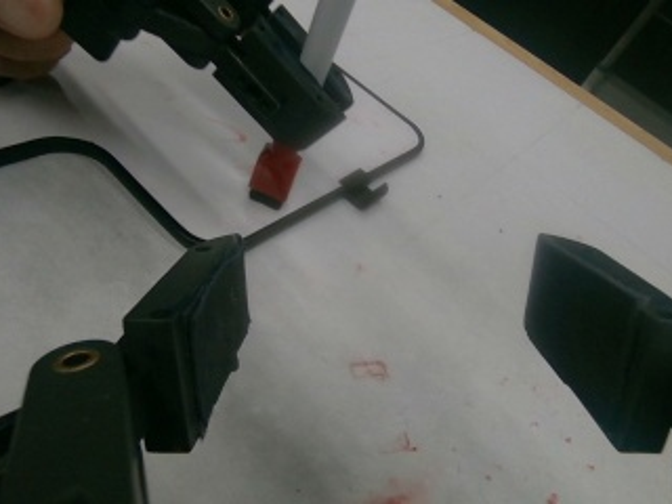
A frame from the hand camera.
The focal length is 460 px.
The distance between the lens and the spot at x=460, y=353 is 181mm.
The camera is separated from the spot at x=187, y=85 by 231mm.
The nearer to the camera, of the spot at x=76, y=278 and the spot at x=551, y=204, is the spot at x=76, y=278.
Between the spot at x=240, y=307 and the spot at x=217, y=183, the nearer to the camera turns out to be the spot at x=240, y=307.
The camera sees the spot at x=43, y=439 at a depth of 53mm.
